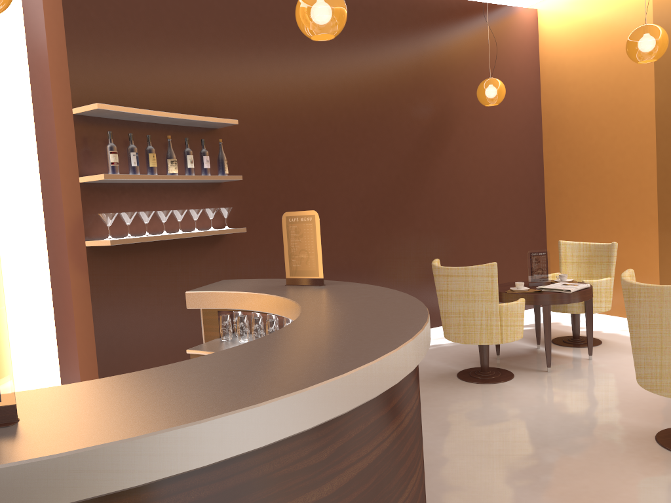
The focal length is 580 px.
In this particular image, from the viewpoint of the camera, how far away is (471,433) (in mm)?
3776

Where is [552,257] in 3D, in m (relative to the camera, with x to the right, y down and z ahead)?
(2.72, 0.07, 7.31)

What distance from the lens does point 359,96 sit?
19.4 ft

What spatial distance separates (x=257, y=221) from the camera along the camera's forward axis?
5.13m

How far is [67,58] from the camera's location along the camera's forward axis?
3764 mm

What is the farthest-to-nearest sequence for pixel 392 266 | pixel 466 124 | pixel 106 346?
1. pixel 466 124
2. pixel 392 266
3. pixel 106 346

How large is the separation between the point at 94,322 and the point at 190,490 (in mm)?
2966

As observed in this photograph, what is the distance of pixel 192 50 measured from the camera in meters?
4.63

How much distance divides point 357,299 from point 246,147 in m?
2.81

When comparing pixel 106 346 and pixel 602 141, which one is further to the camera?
pixel 602 141

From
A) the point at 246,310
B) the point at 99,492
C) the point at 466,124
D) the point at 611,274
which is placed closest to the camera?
the point at 99,492

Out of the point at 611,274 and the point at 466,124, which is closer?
the point at 611,274

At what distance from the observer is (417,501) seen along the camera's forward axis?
6.47 ft

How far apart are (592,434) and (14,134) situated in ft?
14.7

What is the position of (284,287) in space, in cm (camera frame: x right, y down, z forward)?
(-29, 20, 323)

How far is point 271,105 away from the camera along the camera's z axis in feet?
17.2

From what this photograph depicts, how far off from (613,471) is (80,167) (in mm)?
3696

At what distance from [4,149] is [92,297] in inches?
51.5

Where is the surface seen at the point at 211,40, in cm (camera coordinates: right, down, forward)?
(-102, -173, 478)

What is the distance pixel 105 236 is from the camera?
3.98 metres

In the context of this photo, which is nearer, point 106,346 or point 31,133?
point 106,346

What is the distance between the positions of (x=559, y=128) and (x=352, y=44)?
2.85 m

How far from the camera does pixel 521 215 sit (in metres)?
7.17
